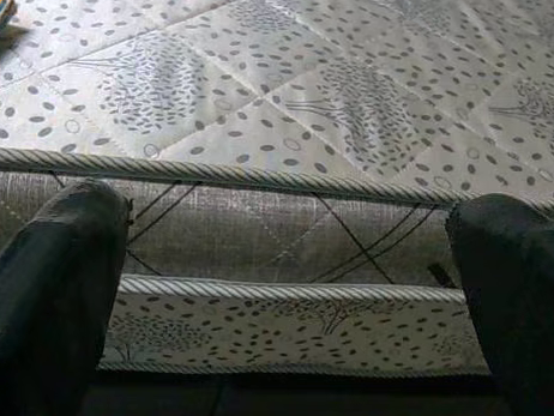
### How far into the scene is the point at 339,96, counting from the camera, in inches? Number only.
13.3

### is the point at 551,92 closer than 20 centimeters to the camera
no

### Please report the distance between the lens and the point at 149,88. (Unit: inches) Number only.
12.0

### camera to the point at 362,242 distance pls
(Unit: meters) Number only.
0.293

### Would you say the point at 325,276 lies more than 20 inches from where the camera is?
no

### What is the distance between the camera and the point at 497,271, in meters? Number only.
0.084

